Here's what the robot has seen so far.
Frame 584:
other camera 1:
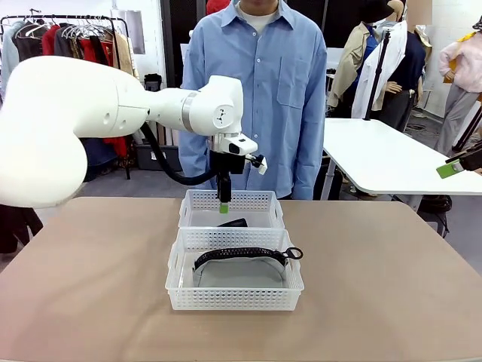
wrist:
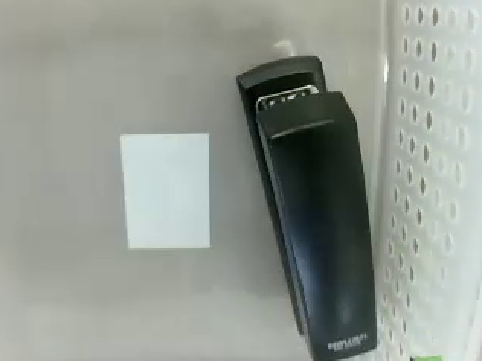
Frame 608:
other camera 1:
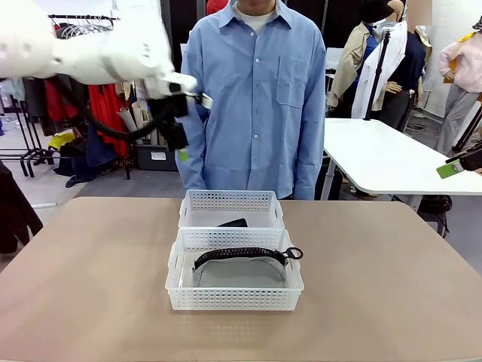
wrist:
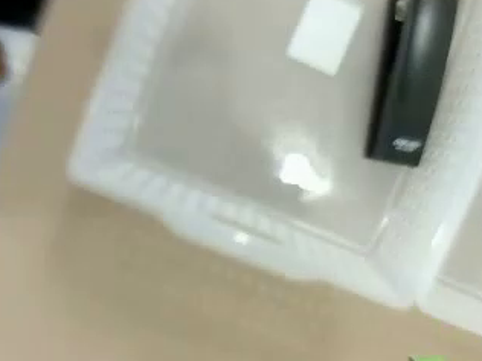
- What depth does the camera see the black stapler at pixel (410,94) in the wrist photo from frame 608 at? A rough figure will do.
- I'd estimate 326mm.
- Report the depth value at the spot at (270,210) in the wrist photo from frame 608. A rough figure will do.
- About 375mm from the camera.
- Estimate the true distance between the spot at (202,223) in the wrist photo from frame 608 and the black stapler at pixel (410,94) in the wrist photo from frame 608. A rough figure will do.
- Roughly 148mm in a straight line.
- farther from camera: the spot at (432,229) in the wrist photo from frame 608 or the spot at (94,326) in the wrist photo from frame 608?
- The more distant is the spot at (94,326) in the wrist photo from frame 608.
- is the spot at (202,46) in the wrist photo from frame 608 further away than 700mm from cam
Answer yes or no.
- No.
